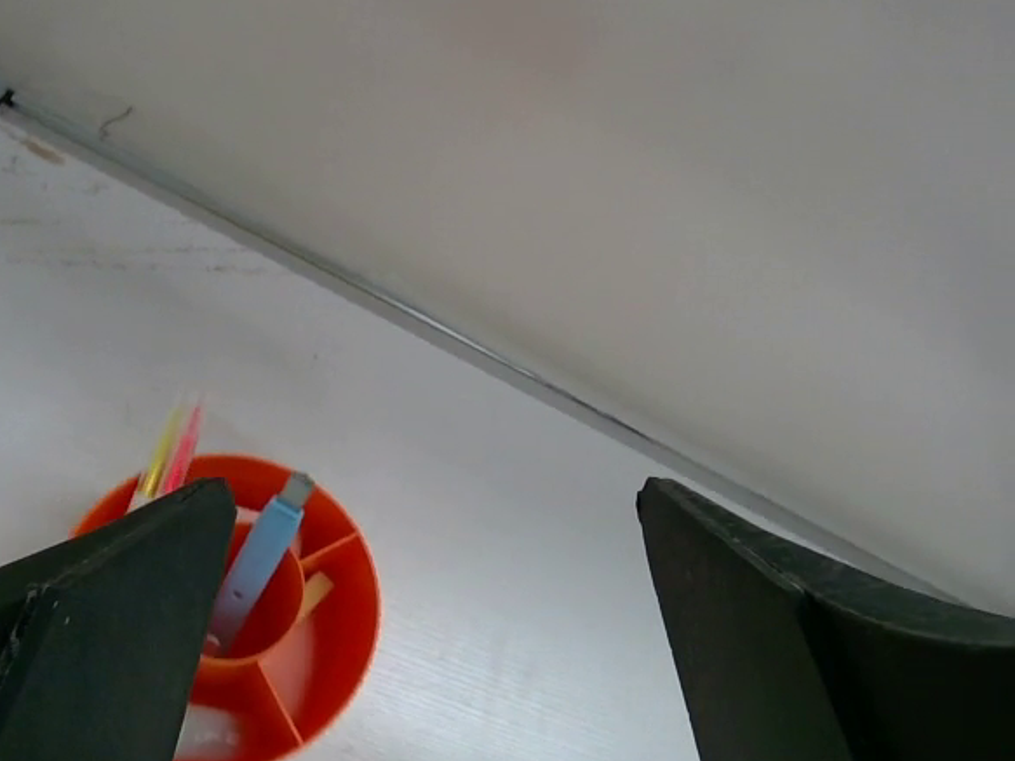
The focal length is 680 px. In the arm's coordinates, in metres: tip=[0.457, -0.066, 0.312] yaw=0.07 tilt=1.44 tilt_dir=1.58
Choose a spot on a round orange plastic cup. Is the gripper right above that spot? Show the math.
Round orange plastic cup: pixel (289, 676)
Spot straight below the gripper: (264, 652)
Error right in the image ≈ 0.031 m
Error up in the image ≈ 0.007 m (as if seen from straight overhead; perspective puts the point's pixel below the landing spot)
Image right, in the arm's axes = (cos(yaw), sin(yaw)) = (cos(0.07), sin(0.07)) = (0.998, 0.070)
Image up, in the arm's axes = (-sin(yaw), cos(yaw)) = (-0.070, 0.998)
Move = error right * image right + error up * image up = 0.031 * (0.998, 0.070) + 0.007 * (-0.070, 0.998) = (0.030, 0.009) m
New position = tip + move = (0.457, -0.066) + (0.030, 0.009) = (0.487, -0.057) m
Distance to move = sqrt(0.030^2 + 0.009^2) = 0.031 m
Lined up (within 0.02 m)? 0.031 >= 0.02, so no
